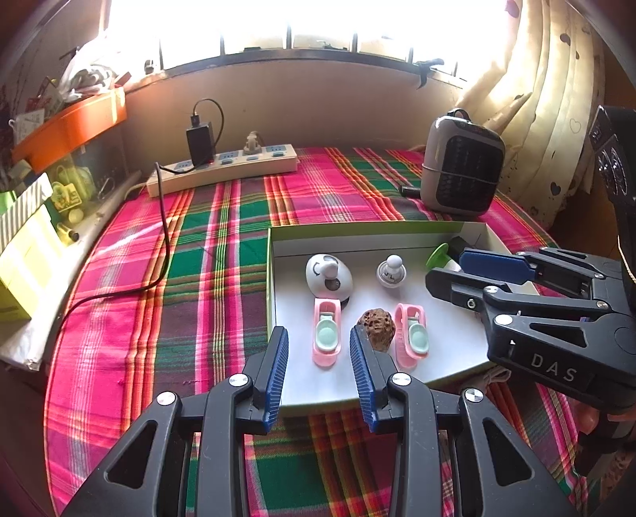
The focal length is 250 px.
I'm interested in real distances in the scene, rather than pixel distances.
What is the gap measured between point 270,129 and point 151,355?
472 mm

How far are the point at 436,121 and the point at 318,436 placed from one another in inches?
13.15

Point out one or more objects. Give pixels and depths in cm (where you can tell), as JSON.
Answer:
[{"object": "white panda toy", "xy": [328, 273], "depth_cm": 18.4}, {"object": "brown walnut", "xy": [376, 324], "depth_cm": 14.8}, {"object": "curtain", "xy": [549, 99]}, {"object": "grey heater", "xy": [462, 163], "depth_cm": 24.1}, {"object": "shallow green-rimmed white box", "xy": [272, 274]}, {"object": "white power strip", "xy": [223, 169], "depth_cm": 32.9}]

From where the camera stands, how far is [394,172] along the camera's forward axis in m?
0.390

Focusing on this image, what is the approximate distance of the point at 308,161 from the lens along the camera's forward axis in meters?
0.401

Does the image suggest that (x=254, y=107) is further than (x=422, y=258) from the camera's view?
Yes

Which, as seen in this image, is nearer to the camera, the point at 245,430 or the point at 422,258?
the point at 245,430

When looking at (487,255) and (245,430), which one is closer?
(245,430)

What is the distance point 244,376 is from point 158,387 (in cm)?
11.5

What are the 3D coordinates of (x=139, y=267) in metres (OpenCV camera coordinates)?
(-0.190, -0.003, 0.210)

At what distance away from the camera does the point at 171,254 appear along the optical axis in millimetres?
227

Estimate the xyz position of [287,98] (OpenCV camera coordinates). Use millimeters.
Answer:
(-63, -353, 410)

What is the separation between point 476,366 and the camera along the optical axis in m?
0.117

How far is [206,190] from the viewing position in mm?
327

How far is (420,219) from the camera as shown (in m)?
0.282

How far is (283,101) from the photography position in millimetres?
414

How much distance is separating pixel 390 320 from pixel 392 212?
0.182m

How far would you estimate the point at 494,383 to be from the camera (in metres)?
0.141
